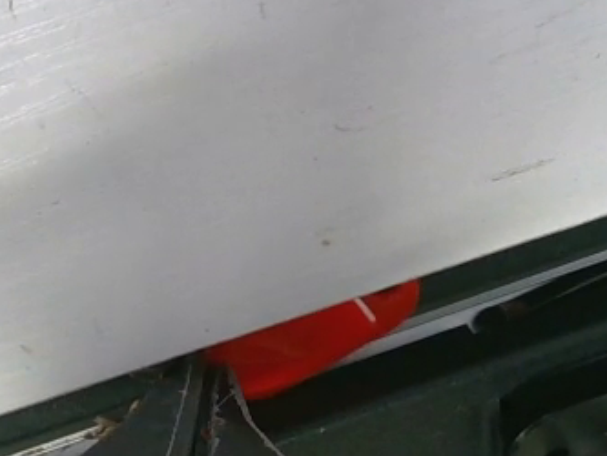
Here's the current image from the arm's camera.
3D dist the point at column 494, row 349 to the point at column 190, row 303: 3 inches.
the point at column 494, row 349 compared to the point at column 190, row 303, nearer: The point at column 190, row 303.
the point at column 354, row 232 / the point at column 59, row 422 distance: 3 inches.
